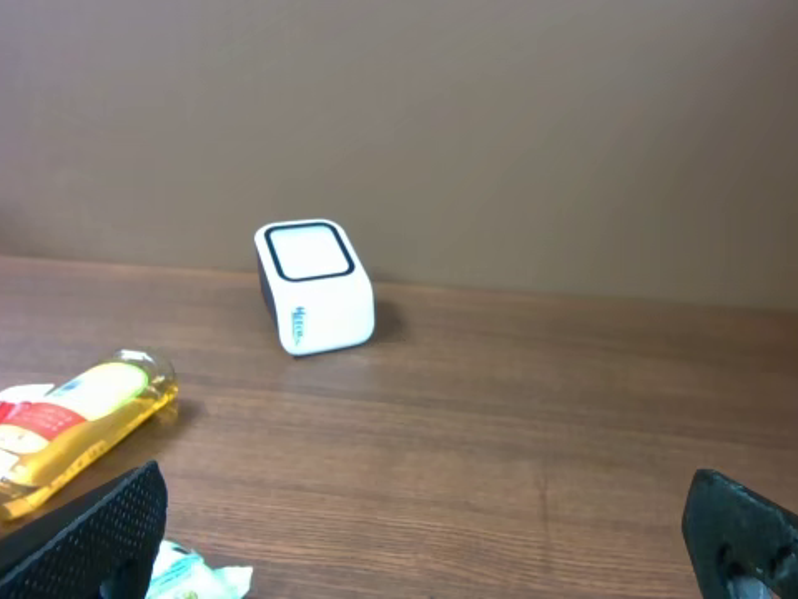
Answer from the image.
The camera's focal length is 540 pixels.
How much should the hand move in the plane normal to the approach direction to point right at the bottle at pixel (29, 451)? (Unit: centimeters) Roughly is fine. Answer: 23 to the left, 14 down
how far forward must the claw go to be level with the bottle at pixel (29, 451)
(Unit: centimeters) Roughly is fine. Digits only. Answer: 17
